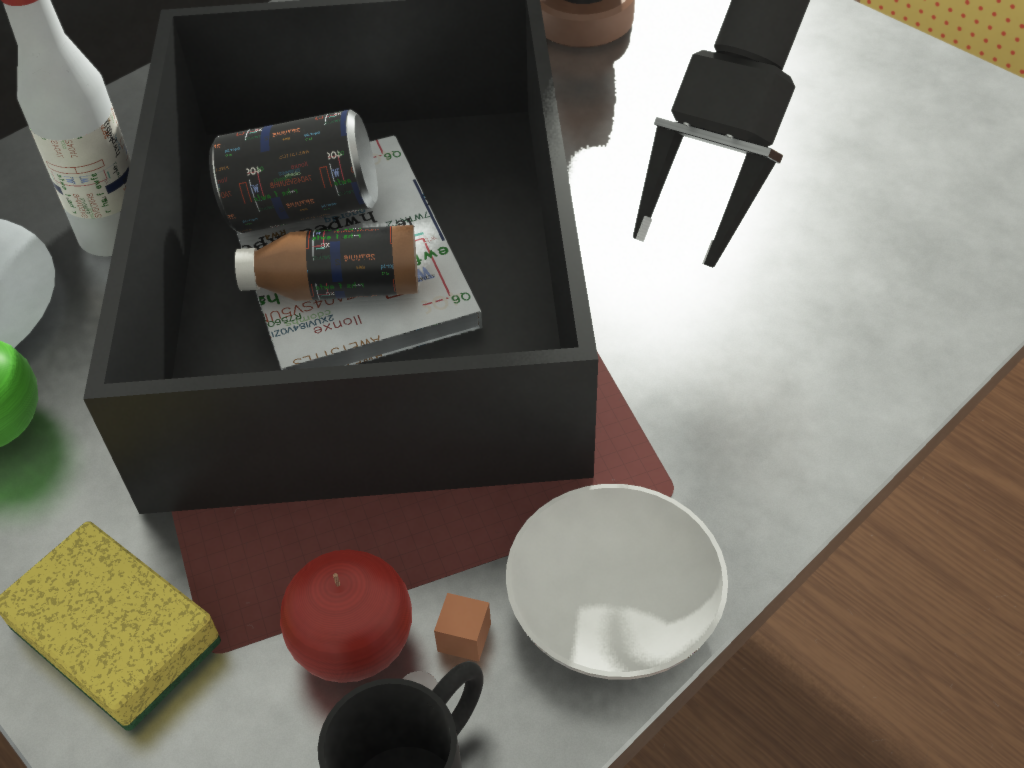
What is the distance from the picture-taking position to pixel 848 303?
2.900ft

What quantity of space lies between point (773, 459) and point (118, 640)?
0.43m

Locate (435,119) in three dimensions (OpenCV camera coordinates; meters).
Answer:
(-0.066, -0.230, 1.033)

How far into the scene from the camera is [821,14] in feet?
3.68

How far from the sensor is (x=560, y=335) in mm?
850

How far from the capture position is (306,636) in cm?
65.7

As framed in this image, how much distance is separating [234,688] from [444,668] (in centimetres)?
12.4

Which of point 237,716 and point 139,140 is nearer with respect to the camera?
point 237,716

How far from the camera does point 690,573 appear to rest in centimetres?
72.7

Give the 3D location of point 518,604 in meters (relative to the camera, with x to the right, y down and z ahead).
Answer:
(0.004, 0.130, 0.702)

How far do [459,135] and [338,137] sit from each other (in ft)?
0.60

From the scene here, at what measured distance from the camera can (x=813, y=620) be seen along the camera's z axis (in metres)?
1.42

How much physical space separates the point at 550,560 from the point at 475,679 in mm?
118

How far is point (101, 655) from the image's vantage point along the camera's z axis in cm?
68.2

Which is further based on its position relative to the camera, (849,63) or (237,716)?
(849,63)

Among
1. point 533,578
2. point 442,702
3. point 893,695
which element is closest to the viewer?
point 442,702

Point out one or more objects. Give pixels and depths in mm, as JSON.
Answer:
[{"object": "sponge", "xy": [109, 624], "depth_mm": 695}, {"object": "cube", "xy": [462, 627], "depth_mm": 693}]

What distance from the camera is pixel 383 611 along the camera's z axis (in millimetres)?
663
